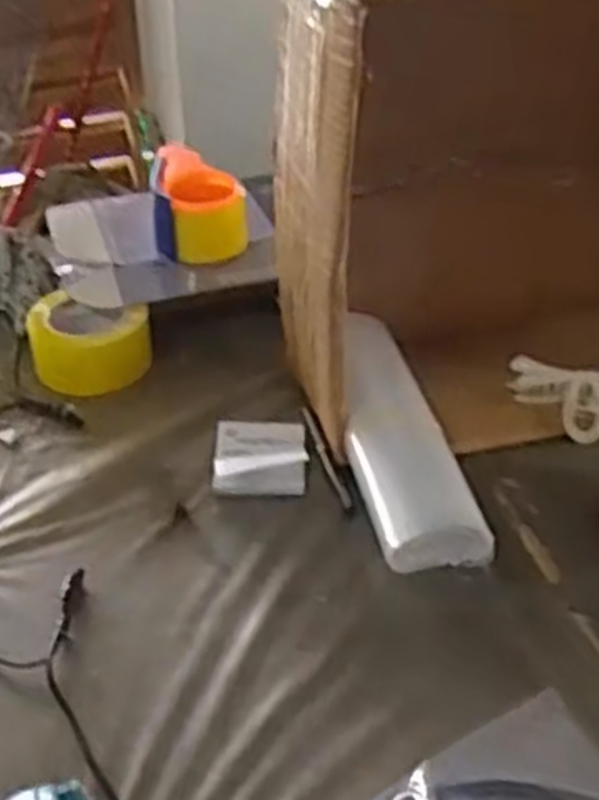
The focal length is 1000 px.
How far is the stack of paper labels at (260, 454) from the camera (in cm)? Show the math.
Endpoints: (212, 458), (309, 458)
Real span ≈ 8.3 cm
Span in the image = 309 - 212 = 97 px
Depth = focal length · real span / span in the image = 1000 · 8.3 / 97 = 85.6 cm
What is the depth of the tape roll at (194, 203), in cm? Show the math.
Endpoints: (188, 146), (188, 265)
Real span ≈ 12.3 cm
Span in the image = 265 - 146 = 119 px
Depth = focal length · real span / span in the image = 1000 · 12.3 / 119 = 103.4 cm
